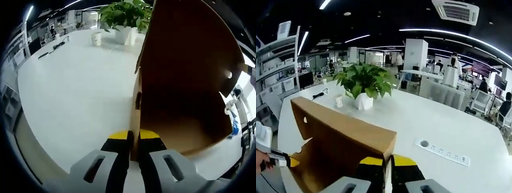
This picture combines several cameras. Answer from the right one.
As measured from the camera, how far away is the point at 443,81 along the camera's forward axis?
7.460 ft

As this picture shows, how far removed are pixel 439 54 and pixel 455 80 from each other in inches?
182.23

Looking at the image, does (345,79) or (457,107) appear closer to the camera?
(345,79)

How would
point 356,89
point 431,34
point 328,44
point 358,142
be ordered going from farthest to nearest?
point 328,44 > point 431,34 > point 356,89 > point 358,142

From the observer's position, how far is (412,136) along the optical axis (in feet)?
1.428

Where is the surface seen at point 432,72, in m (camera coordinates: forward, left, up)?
(4.360, -2.323, 1.241)

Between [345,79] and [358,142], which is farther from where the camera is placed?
[345,79]

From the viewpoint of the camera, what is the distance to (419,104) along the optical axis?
0.793 metres

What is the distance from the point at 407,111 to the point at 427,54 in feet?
19.023

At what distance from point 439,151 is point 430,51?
22.971 ft

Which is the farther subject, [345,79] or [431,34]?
[431,34]

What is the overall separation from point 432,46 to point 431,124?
6542mm

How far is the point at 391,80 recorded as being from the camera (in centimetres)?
61.6

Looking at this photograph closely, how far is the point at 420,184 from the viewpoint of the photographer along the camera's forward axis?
0.145ft

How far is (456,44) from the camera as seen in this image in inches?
155.81

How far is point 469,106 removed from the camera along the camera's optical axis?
1854mm

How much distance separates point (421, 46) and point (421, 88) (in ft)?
10.007

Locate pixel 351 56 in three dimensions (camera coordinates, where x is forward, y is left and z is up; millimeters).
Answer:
(5880, 2088, 2629)

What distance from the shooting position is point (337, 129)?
10.9 cm

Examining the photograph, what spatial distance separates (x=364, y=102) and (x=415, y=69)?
5.093 meters

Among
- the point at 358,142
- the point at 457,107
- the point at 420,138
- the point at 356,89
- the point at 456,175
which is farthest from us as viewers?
the point at 457,107

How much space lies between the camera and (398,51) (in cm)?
582.6

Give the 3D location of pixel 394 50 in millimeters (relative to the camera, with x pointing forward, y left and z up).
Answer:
(5829, -669, 2941)
